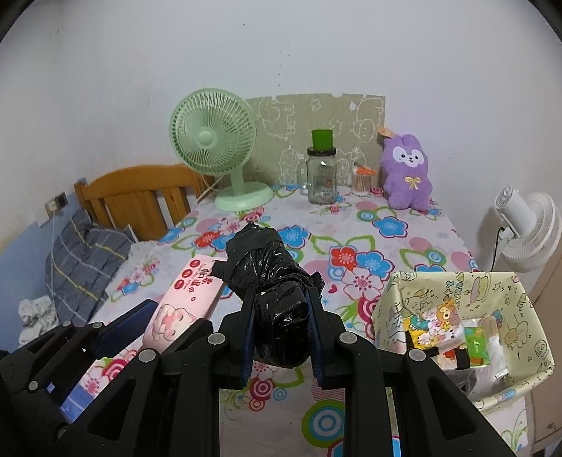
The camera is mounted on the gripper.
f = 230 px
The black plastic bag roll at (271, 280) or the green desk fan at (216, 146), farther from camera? green desk fan
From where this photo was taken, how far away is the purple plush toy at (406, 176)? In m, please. 0.505
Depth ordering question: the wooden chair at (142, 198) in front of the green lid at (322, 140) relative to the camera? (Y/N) N
